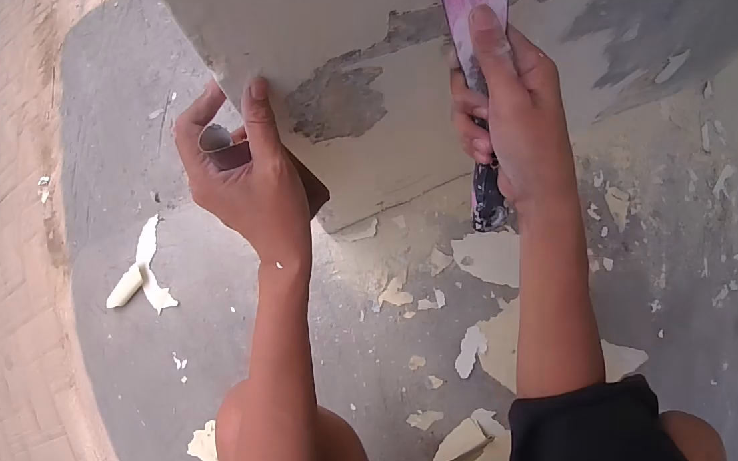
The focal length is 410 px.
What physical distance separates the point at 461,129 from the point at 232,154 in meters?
0.139

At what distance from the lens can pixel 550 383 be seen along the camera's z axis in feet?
0.937

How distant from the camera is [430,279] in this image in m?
0.634

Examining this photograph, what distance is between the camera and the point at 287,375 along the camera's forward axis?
0.877 ft

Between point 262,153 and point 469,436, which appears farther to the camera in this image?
point 469,436

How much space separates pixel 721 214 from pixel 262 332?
826 mm

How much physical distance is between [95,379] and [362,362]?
584mm

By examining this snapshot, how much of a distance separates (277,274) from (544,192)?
0.568 ft

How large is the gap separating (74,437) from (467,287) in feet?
3.107

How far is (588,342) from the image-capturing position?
0.901 feet

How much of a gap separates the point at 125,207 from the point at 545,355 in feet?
2.830

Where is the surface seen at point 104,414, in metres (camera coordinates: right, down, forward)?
(-0.563, 0.364, 0.663)

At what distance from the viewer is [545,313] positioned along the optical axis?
270mm

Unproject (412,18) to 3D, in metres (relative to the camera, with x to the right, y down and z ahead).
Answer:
(0.026, -0.136, 0.235)

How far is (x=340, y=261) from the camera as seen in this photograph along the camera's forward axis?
653 millimetres

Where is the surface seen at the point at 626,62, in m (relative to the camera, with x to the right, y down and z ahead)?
(0.325, -0.228, 0.420)

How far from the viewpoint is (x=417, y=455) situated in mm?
576

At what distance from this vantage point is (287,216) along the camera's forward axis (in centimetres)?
25.1

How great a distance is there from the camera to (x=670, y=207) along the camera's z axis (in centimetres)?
59.7
